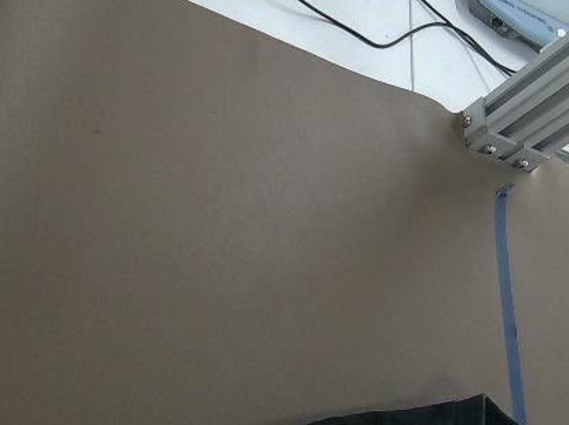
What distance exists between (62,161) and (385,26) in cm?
44.2

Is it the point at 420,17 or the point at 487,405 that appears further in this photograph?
the point at 420,17

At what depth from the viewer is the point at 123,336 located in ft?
0.98

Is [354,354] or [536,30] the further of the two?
[536,30]

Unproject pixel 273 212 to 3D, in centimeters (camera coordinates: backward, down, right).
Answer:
(-36.6, 0.0, -0.6)

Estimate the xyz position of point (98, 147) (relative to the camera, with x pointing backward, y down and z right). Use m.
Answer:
(-0.331, -0.033, -0.096)

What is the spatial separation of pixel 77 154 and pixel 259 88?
126mm

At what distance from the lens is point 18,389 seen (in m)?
0.27

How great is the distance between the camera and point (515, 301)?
427 millimetres

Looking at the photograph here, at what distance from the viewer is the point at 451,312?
39.6cm

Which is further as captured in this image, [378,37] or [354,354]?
[378,37]

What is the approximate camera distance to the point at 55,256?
298mm

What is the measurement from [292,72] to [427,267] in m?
0.15

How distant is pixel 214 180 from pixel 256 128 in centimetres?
5.0

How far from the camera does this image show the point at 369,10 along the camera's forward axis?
666 millimetres

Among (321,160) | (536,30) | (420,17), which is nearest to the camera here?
(321,160)

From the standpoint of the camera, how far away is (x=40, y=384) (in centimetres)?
27.3

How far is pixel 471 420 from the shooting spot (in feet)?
1.16

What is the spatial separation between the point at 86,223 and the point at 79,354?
0.06 m

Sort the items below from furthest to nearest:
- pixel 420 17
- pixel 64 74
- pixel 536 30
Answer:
pixel 536 30
pixel 420 17
pixel 64 74

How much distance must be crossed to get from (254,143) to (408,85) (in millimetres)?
311

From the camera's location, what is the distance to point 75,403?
276mm

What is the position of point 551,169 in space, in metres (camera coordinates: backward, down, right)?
(-0.505, -0.034, 0.213)
